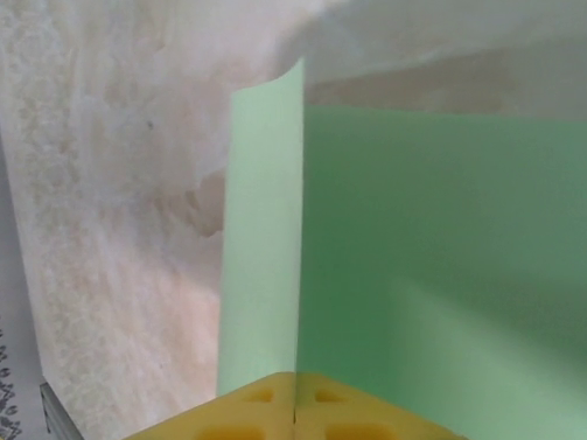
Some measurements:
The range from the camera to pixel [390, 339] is 0.127 m.
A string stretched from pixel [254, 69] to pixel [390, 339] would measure 0.097 m.
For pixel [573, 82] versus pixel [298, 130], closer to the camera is pixel [573, 82].
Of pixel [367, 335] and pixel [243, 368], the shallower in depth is pixel [367, 335].
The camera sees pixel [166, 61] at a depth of 0.203 m.
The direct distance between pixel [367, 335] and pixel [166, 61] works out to 0.147 m.
